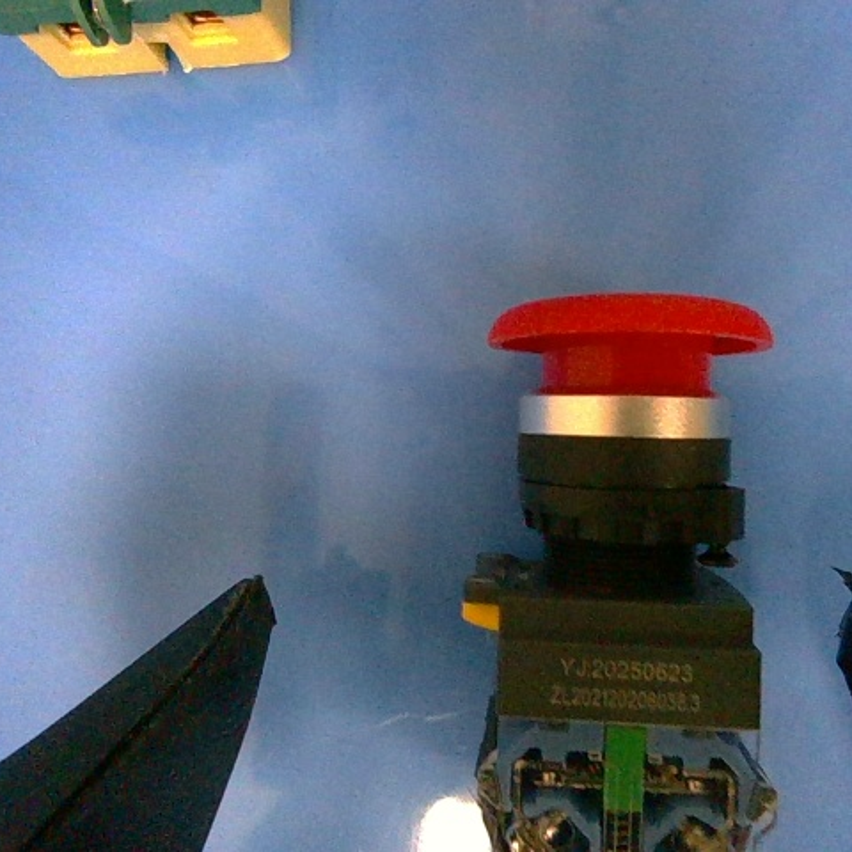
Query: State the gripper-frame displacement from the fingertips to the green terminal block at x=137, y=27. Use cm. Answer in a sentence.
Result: In the end effector's own frame, reaching the green terminal block at x=137, y=27 takes a move of 6.5 cm left, 7.0 cm up and 5.5 cm forward.
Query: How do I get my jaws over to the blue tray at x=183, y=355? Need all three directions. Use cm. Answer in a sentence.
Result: Relative to the gripper's fingertips, the blue tray at x=183, y=355 is positioned 6.3 cm left, 1.8 cm up and 4.1 cm forward.
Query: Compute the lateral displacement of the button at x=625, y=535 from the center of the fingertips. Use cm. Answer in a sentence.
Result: The side-to-side move that centers the gripper on the button at x=625, y=535 is 0.9 cm right.
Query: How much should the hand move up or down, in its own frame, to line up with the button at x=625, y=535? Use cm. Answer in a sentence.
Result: The vertical component of the button at x=625, y=535's offset from the gripper axis, in the wrist image, is 1.6 cm up.
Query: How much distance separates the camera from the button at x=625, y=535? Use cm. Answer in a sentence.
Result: Seen from the camera, the button at x=625, y=535 lies at a depth of 8.6 cm.
